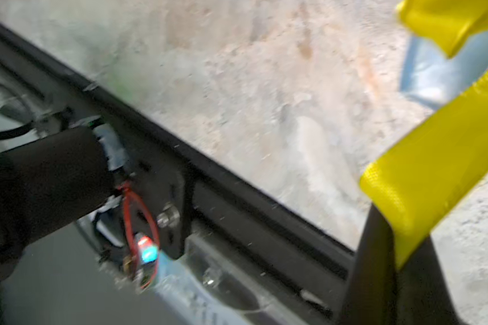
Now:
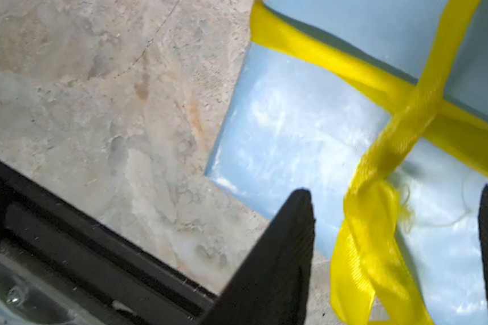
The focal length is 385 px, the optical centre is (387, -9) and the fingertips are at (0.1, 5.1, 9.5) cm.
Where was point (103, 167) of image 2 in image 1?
[274, 140]
